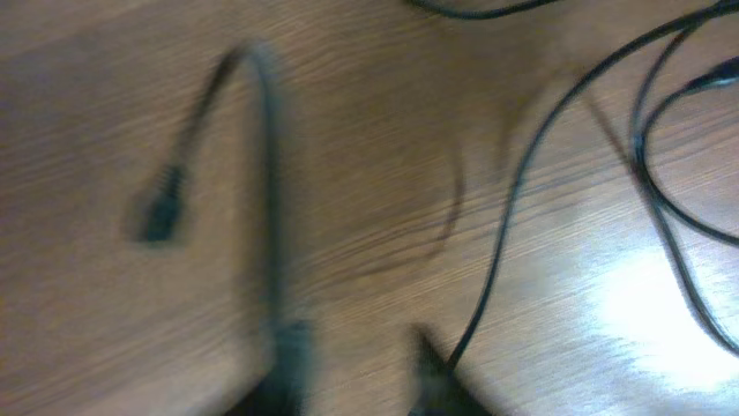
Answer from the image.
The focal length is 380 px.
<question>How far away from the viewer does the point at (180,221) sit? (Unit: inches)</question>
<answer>11.6in.</answer>
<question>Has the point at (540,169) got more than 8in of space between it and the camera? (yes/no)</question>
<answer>Yes.</answer>
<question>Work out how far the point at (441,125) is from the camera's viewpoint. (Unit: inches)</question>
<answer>11.9in.</answer>
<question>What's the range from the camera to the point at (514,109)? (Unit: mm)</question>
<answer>304mm.</answer>
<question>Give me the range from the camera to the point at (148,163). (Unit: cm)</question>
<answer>29.5cm.</answer>
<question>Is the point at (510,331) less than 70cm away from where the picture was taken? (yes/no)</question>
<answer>Yes.</answer>
